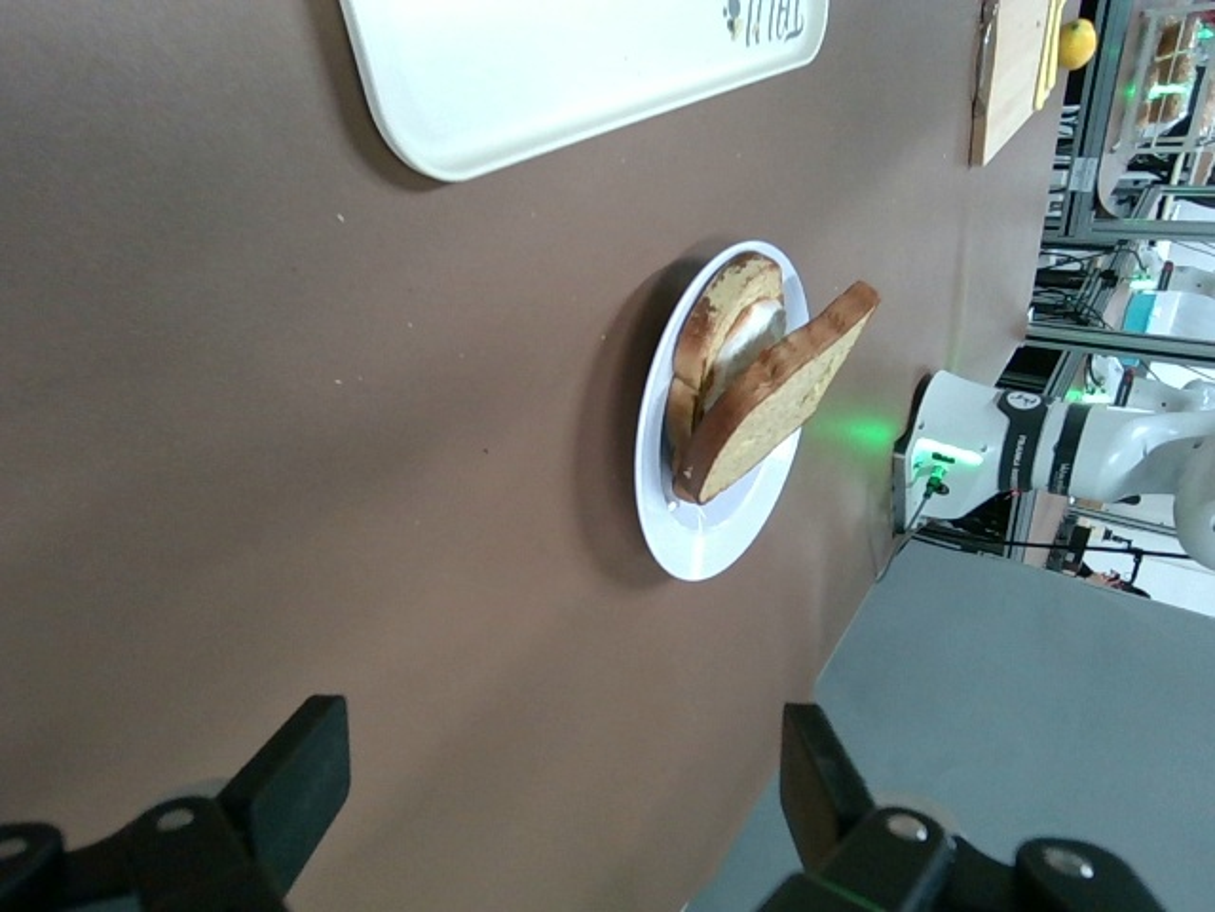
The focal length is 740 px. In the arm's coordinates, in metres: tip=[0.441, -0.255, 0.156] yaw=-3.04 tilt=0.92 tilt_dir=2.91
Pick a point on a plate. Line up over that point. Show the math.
Plate: at (699, 542)
Where the gripper would land: (228, 546)
Error right in the picture ≈ 0.282 m
Error up in the picture ≈ -0.104 m
Picture right, in the arm's axes = (cos(yaw), sin(yaw)) = (cos(-3.04), sin(-3.04)) = (-0.995, -0.101)
Picture up, in the arm's axes = (-sin(yaw), cos(yaw)) = (0.101, -0.995)
Move = error right × picture right + error up × picture up = 0.282 × (-0.995, -0.101) + (-0.104) × (0.101, -0.995) = (-0.291, 0.075) m
Target = tip + move = (0.441, -0.255) + (-0.291, 0.075) = (0.150, -0.180) m
Distance to move = √((-0.291)² + 0.075²) = 0.301 m
Lined up before the move (within 0.02 m)? 0.301 ≥ 0.02, so no
